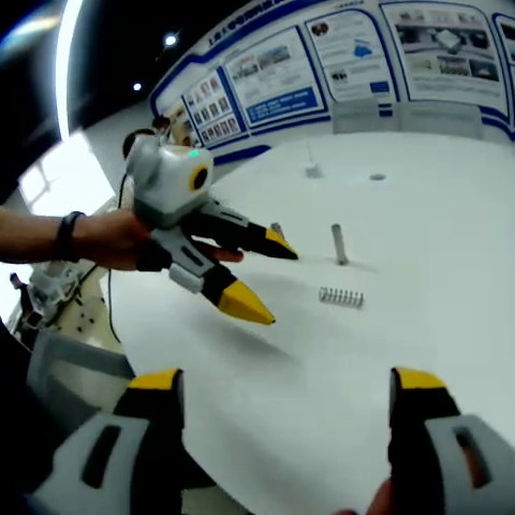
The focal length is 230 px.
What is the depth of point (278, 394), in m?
0.192
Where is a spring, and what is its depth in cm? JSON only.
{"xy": [333, 295], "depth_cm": 25.9}
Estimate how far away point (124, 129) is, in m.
2.881
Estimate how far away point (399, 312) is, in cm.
21.6
